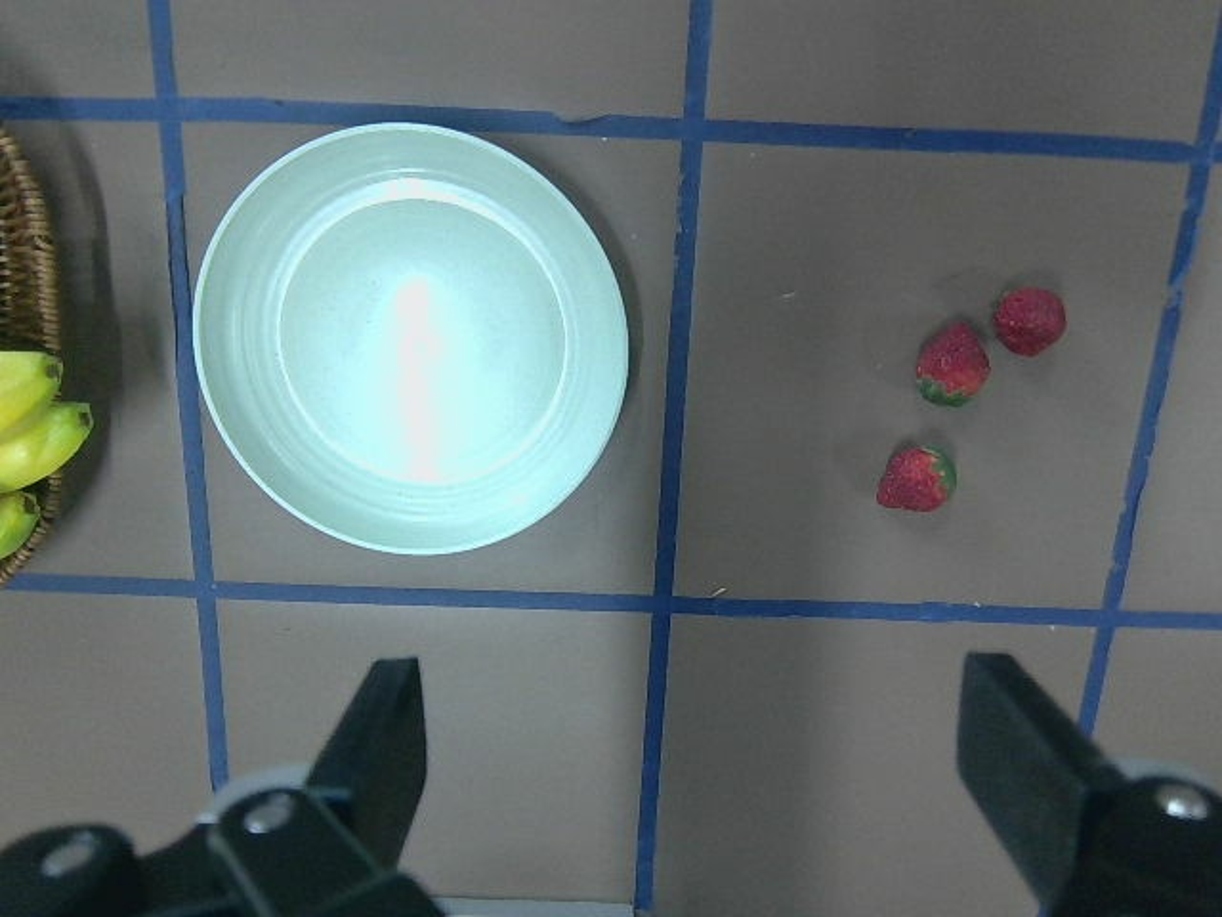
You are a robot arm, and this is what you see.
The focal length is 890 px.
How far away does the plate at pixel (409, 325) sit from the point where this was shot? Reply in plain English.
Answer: The plate at pixel (409, 325) lies at roughly 0.422 meters from the camera.
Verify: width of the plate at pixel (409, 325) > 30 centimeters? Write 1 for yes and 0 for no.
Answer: 0
